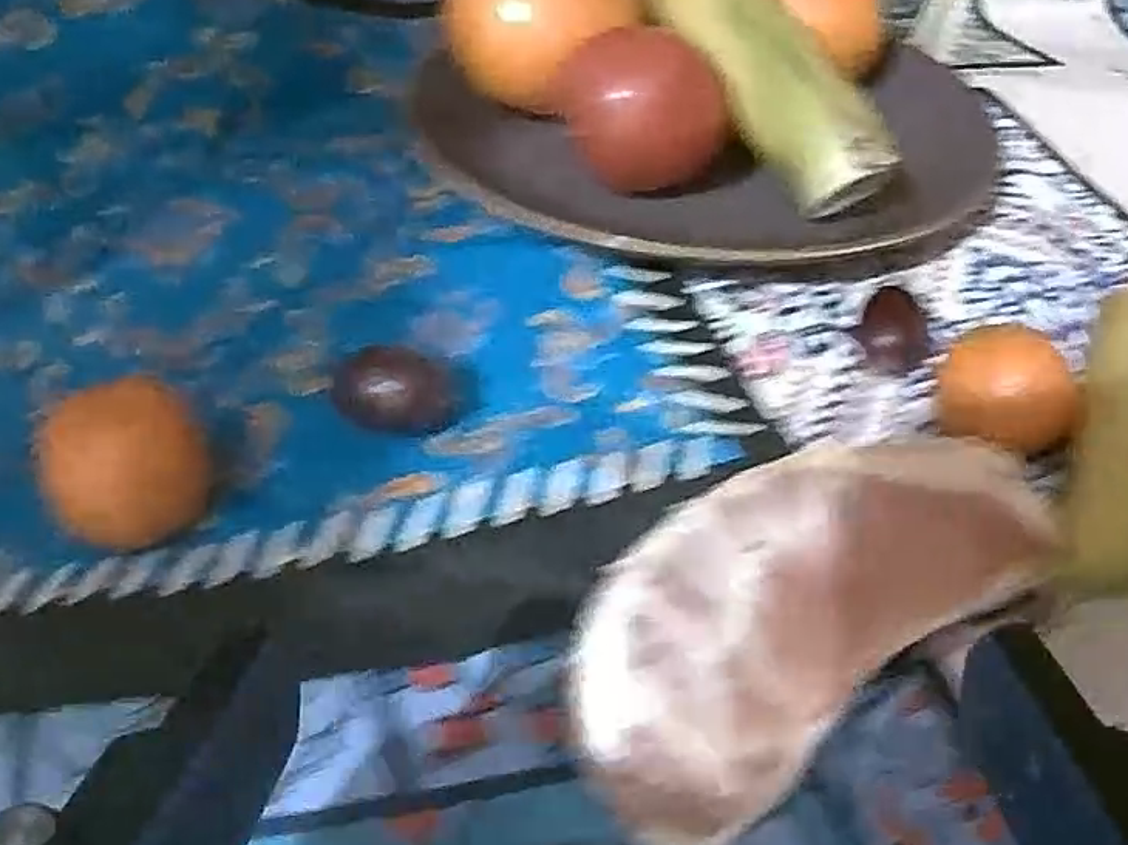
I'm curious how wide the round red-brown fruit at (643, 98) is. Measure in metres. Looks like 0.045 metres.
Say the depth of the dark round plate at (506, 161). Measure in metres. Approximately 0.283 metres.
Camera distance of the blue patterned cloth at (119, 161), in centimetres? Looks like 27.8 centimetres.
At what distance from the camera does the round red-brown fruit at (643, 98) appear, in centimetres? Its depth is about 25.1 centimetres.
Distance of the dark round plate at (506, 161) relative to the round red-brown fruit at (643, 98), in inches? Roughly 2.1 inches in a straight line.
